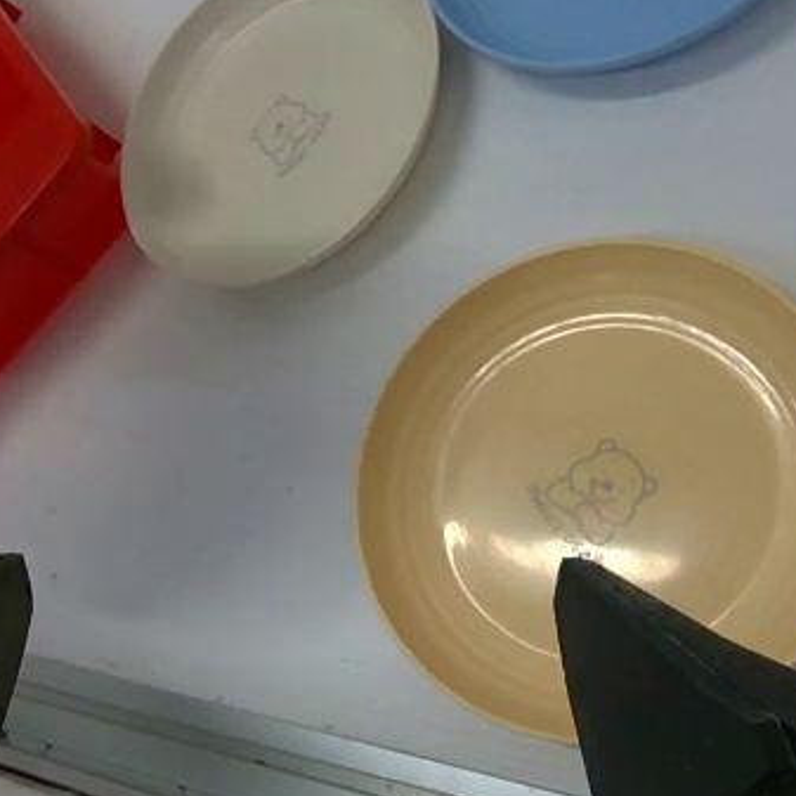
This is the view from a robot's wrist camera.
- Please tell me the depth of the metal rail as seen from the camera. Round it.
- ~42 cm
